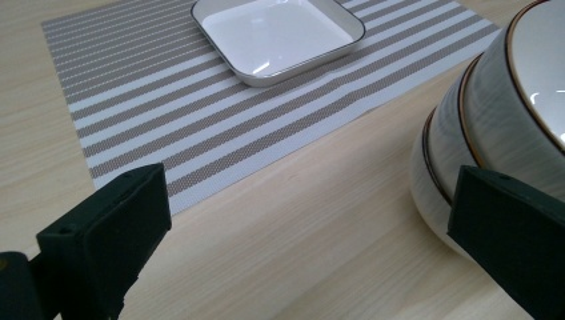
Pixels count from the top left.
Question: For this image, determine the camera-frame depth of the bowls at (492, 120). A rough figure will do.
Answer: 12 centimeters.

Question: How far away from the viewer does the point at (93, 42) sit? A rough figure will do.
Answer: 31 centimeters.

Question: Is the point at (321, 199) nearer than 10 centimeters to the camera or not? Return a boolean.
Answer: False

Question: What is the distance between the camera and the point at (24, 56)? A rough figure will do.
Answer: 30 centimeters.

